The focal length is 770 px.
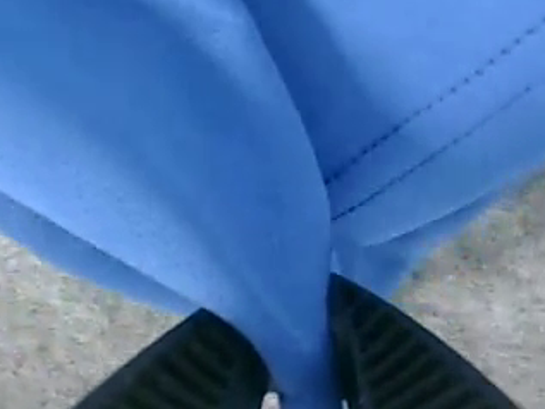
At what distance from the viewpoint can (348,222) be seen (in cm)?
13.8

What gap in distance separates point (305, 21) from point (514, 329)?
7.7cm

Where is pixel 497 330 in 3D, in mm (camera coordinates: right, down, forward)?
(46, 26, 157)

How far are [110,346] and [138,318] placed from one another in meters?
0.012

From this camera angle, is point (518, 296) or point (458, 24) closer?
point (458, 24)

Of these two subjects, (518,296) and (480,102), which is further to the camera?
(518,296)

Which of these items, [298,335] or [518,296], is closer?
[298,335]

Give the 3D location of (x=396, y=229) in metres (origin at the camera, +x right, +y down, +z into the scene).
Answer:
(0.022, 0.004, 0.137)

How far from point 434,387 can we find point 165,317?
85mm

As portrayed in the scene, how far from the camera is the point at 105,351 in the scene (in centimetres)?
18.6

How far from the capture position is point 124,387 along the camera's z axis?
0.103 metres

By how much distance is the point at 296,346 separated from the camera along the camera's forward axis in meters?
0.122

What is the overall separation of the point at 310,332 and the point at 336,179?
1.10 inches

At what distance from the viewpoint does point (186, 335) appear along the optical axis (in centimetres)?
11.5

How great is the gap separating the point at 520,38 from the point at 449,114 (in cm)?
1.7

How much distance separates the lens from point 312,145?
0.134m

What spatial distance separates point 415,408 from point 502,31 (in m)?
0.058

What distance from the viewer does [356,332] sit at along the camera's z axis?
0.117m

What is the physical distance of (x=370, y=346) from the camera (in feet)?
0.371

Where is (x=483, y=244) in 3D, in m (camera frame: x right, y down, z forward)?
(0.041, 0.008, 0.147)

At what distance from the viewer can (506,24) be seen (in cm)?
11.5
